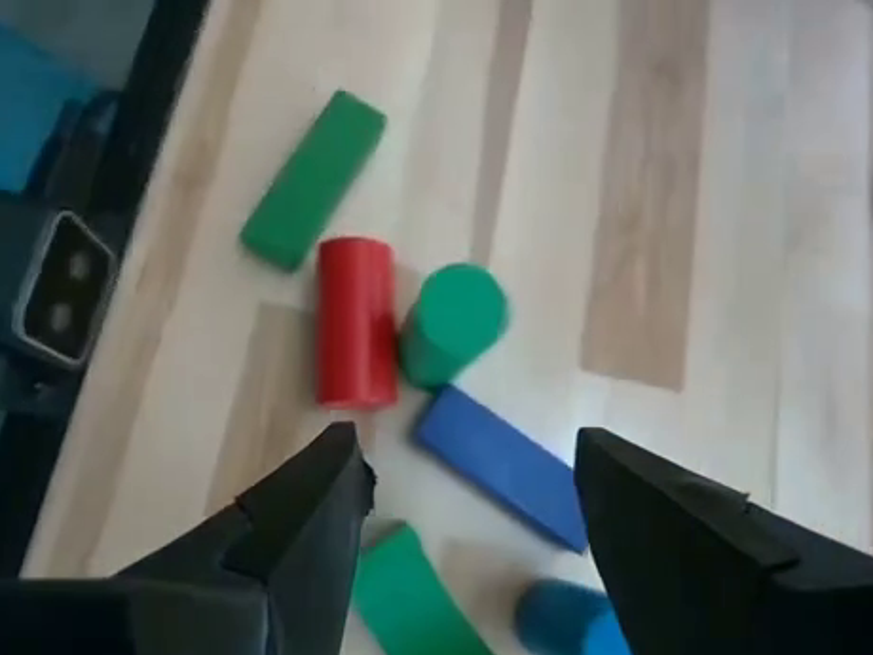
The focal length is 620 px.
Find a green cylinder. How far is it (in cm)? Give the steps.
Position in the image: (454, 325)
Endpoints: (420, 293), (476, 358)
Apparent size = sqrt((476 - 420)^2 + (358 - 293)^2) = 86 px
Physical size ≈ 2.6 cm
Depth = focal length * physical size / apparent size = 620 * 2.6 / 86 = 18.7 cm
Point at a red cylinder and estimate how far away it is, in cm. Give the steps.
Position in the image: (357, 344)
Endpoints: (356, 238), (356, 409)
Apparent size = 409 - 238 = 171 px
Physical size ≈ 6.1 cm
Depth = focal length * physical size / apparent size = 620 * 6.1 / 171 = 22.1 cm
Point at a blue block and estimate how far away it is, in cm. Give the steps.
Position in the image: (464, 433)
Endpoints: (493, 496), (532, 442)
Apparent size = sqrt((532 - 493)^2 + (496 - 442)^2) = 67 px
Physical size ≈ 2.4 cm
Depth = focal length * physical size / apparent size = 620 * 2.4 / 67 = 22.2 cm
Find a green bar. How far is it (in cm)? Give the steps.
Position in the image: (312, 183)
Endpoints: (263, 259), (363, 103)
Apparent size = sqrt((363 - 263)^2 + (259 - 103)^2) = 185 px
Physical size ≈ 7.6 cm
Depth = focal length * physical size / apparent size = 620 * 7.6 / 185 = 25.5 cm
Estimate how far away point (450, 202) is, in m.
0.262
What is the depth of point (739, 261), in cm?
27.5
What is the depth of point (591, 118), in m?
0.281
